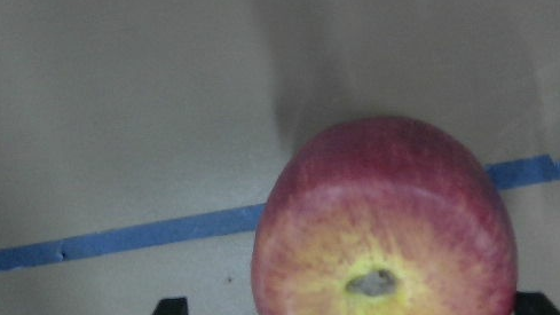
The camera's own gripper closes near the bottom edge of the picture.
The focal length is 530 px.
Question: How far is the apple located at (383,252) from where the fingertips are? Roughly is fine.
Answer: About 4 centimetres

